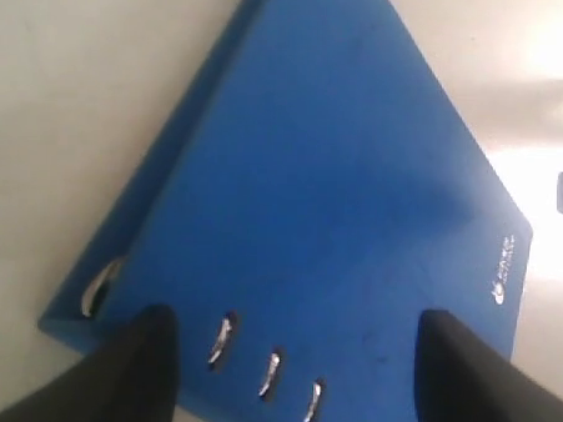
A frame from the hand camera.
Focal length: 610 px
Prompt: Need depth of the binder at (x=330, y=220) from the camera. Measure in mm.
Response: about 184 mm

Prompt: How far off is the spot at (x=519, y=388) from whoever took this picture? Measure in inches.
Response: about 3 in

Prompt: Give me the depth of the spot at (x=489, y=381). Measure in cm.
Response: about 9 cm

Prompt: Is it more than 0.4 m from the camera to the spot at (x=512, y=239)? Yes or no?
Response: no

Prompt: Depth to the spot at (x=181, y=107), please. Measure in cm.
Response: about 16 cm

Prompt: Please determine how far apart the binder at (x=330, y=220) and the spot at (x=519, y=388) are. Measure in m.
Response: about 0.10 m

